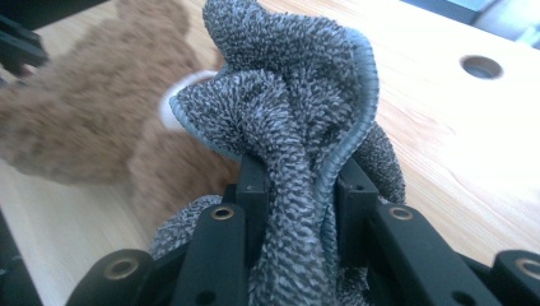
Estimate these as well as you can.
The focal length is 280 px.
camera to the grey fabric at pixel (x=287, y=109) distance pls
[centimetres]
About 9.2 centimetres from the camera.
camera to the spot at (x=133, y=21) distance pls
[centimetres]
About 23.9 centimetres from the camera.
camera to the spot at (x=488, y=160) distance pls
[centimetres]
About 27.9 centimetres from the camera.
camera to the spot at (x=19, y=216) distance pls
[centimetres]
About 26.0 centimetres from the camera.
